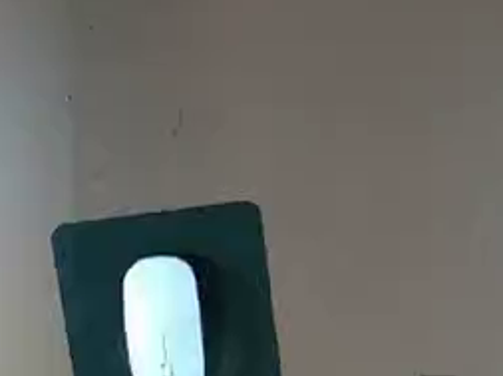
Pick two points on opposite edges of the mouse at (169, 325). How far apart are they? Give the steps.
True span: about 6.1 cm
Edges: (124, 330), (201, 323)
Span in pixels = sqrt((201 - 124)^2 + (330 - 323)^2) = 77 px
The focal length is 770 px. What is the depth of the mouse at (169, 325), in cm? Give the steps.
Depth = focal length * true span / span in pixels = 770 * 6.1 / 77 = 61.0 cm
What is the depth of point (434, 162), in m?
0.594
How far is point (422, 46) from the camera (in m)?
0.586
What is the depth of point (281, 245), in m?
0.603
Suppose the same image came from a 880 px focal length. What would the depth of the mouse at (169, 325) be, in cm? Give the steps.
Depth = focal length * true span / span in pixels = 880 * 6.1 / 77 = 69.7 cm
